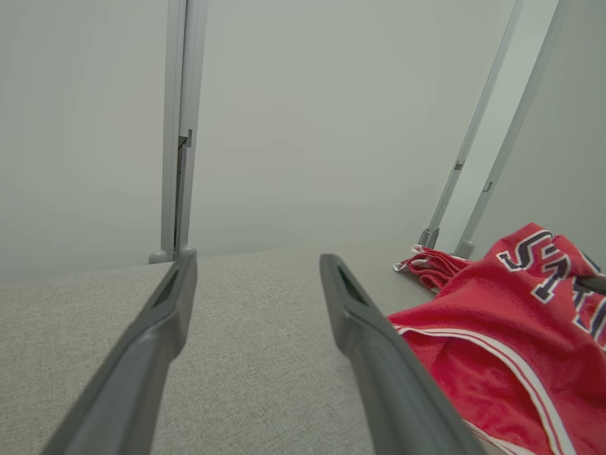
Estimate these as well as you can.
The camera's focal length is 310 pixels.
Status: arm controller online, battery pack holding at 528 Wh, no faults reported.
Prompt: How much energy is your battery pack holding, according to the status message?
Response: The battery pack is holding at 528 Wh.

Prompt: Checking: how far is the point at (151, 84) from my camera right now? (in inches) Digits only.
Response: 18.8

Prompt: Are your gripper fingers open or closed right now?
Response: My gripper fingers are open, with a clear gap between them.

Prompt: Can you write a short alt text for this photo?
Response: A robot gripper above a grey surface, with crumpled red cloth with white trim lying to the right.

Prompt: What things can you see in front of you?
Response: I can see two gripper fingers, a grey textured surface, red cloth with white trim and lettering, pale panels and metal-looking upright strips.

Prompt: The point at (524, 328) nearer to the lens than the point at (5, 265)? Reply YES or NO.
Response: YES

